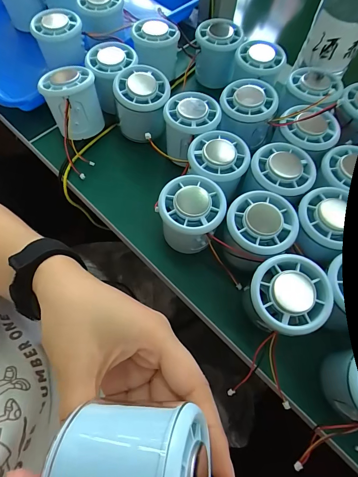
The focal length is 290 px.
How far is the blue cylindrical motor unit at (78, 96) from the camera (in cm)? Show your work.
Opposite edges: (62, 67), (79, 140)
True size ≈ 8.0 cm
Size in the image = √((79 - 62)² + (140 - 67)²) = 75 px
Depth = focal length × true size / size in the image = 290 × 8.0 / 75 = 30.9 cm
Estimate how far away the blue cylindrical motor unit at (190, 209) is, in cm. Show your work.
Opposite edges: (190, 174), (190, 254)
True size ≈ 7.2 cm
Size in the image = 254 - 174 = 80 px
Depth = focal length × true size / size in the image = 290 × 7.2 / 80 = 26.1 cm
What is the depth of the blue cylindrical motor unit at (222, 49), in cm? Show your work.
Opposite edges: (217, 18), (217, 89)
True size ≈ 8.9 cm
Size in the image = 89 - 18 = 71 px
Depth = focal length × true size / size in the image = 290 × 8.9 / 71 = 36.4 cm
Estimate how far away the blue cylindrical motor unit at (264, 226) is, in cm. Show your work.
Opposite edges: (252, 191), (252, 271)
True size ≈ 7.2 cm
Size in the image = 271 - 191 = 80 px
Depth = focal length × true size / size in the image = 290 × 7.2 / 80 = 26.1 cm
